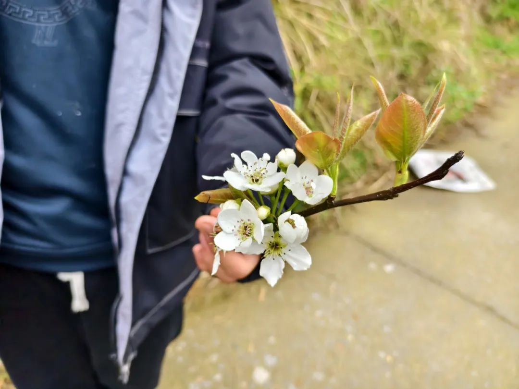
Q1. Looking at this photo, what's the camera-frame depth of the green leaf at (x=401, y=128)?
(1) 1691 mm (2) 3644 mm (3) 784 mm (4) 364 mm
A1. 4

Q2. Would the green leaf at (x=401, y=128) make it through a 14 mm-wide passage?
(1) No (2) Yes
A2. 1

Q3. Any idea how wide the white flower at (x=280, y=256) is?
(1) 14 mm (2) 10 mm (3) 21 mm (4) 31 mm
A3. 4

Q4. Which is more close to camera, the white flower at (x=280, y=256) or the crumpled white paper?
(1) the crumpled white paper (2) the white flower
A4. 2

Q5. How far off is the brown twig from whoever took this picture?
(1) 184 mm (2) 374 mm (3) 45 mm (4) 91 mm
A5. 2

